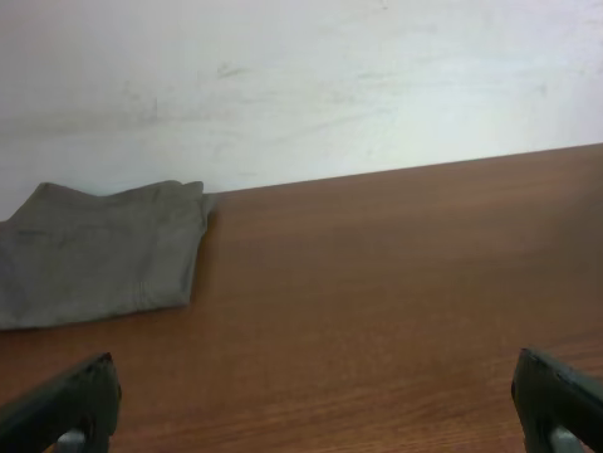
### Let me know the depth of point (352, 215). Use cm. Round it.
About 53 centimetres.

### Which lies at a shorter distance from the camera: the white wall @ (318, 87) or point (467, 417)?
Point (467, 417) is closer to the camera.

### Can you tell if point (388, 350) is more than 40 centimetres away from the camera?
Nope

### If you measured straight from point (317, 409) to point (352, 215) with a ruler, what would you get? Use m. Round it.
Around 0.29 metres, point to point.

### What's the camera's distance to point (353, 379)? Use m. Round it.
Looks like 0.31 metres.

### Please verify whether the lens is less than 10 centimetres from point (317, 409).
Nope

